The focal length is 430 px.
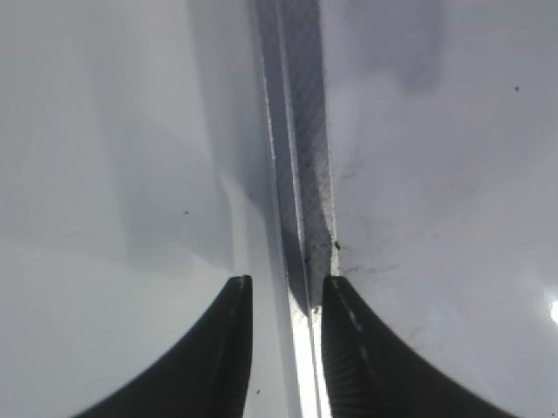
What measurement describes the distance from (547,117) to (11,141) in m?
0.148

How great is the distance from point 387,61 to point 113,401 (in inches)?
3.86

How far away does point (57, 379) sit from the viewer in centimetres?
13.5

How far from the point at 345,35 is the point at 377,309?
82 mm

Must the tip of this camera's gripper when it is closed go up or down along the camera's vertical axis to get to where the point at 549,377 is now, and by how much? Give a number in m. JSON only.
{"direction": "down", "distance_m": 0.032}

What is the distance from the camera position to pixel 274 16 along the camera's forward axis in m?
0.108

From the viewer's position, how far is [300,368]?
14.0 cm

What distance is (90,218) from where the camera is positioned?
0.397 feet

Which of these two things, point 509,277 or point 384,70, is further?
point 509,277

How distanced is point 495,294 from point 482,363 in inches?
1.00

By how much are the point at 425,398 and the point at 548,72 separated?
101 mm

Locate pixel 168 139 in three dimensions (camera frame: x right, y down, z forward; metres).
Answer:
(-0.030, -0.015, 0.117)

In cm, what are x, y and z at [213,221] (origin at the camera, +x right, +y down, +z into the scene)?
(-1.9, 0.8, 12.5)

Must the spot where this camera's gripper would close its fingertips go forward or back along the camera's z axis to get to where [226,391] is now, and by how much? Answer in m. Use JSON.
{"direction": "back", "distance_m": 0.046}

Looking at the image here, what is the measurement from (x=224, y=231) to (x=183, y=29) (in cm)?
5.6

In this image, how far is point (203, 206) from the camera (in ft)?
0.404

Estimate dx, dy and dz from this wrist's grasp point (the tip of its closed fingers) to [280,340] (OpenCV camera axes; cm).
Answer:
(-0.2, 1.5, 1.8)

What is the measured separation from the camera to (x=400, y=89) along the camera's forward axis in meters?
0.116

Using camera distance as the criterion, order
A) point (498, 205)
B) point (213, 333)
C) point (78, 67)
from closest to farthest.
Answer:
point (213, 333), point (78, 67), point (498, 205)

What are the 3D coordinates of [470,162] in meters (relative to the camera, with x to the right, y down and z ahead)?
(0.055, -0.009, 0.125)

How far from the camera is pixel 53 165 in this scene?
11.6cm

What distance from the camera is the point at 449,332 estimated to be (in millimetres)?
139

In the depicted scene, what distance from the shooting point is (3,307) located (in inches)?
4.92

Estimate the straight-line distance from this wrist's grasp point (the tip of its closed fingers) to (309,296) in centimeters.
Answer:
1.3

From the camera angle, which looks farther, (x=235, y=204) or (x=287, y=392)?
(x=287, y=392)

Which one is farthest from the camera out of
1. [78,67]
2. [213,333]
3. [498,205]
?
[498,205]
